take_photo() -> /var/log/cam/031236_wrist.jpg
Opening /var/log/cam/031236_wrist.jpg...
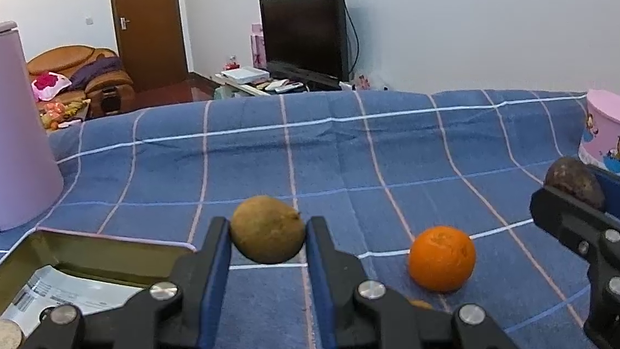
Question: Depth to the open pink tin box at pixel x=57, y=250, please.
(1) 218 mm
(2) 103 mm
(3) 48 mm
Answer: 1

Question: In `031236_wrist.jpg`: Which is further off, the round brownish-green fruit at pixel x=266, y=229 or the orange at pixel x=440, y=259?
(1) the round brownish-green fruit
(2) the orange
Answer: 2

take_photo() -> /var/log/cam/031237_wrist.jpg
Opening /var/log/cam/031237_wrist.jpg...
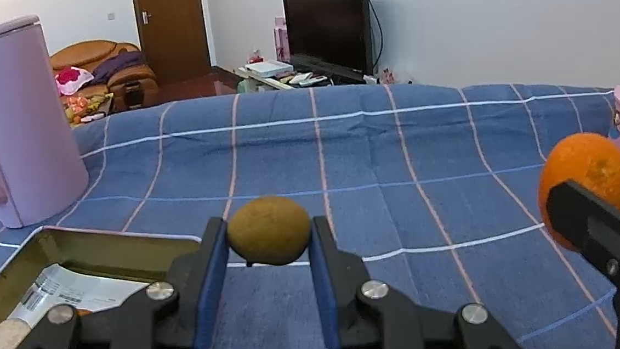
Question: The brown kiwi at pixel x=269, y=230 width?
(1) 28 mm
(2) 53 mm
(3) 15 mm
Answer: 1

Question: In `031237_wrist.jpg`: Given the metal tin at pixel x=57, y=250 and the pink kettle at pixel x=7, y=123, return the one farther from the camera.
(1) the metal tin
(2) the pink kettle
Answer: 2

